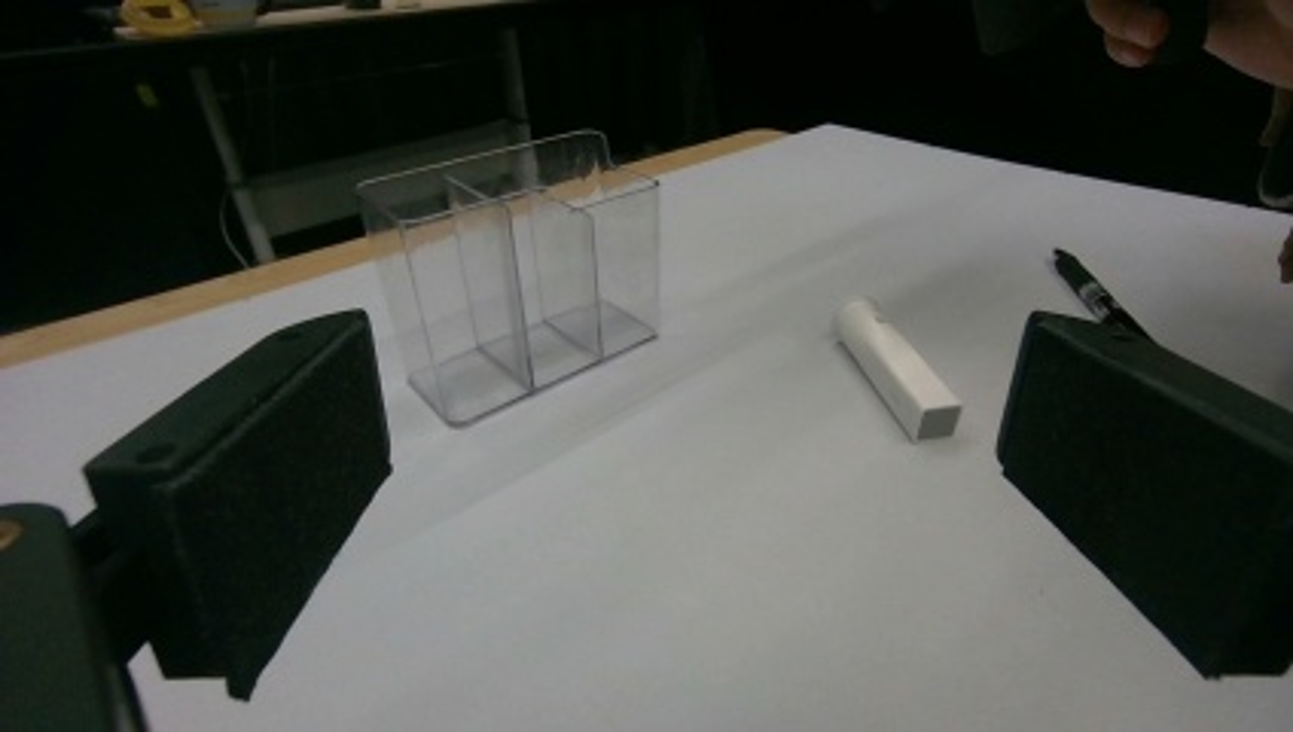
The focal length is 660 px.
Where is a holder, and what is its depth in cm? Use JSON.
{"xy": [513, 230], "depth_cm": 27.9}
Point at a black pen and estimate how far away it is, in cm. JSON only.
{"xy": [1081, 282], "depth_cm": 38.9}
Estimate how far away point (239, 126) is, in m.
1.844
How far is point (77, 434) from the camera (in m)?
0.318
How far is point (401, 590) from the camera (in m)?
0.234
